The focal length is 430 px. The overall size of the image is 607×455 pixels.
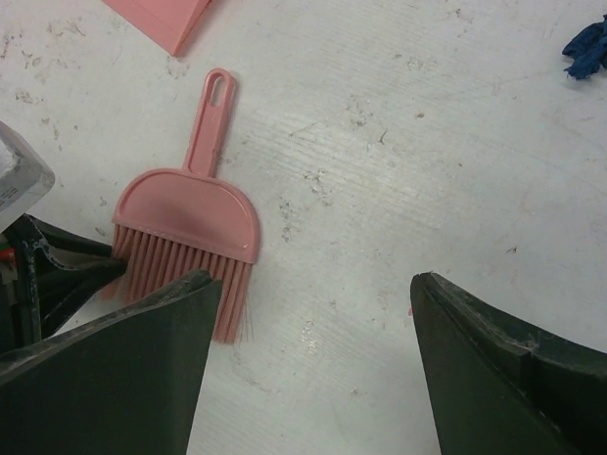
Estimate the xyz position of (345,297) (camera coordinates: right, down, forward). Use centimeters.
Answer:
(2.9, 4.8, 29.0)

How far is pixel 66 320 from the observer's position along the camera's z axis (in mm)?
292

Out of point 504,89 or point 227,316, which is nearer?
point 504,89

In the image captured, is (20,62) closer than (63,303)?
No

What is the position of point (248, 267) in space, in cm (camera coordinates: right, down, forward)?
(-4.0, 2.9, 31.0)

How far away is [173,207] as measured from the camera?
0.331 meters

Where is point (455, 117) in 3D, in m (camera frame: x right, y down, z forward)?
(0.101, -0.072, 0.276)

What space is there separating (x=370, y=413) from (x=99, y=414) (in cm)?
24.1

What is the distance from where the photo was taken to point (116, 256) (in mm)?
341

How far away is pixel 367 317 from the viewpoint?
11.21 inches

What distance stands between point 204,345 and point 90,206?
26.5 cm

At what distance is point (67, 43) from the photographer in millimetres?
372

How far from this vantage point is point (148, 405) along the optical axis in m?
0.092

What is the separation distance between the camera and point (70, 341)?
8.5 centimetres

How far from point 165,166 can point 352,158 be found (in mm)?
148

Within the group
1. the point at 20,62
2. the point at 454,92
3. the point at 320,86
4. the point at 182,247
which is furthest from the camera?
the point at 20,62

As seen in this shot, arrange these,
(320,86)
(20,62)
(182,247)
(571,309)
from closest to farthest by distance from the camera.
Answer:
(571,309), (320,86), (182,247), (20,62)

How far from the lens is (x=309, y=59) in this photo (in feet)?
1.011

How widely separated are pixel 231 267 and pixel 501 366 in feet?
0.825

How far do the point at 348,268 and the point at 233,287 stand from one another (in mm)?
85

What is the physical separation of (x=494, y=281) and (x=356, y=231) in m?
0.094

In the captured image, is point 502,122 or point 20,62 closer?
point 502,122

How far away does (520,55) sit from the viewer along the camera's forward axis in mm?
267
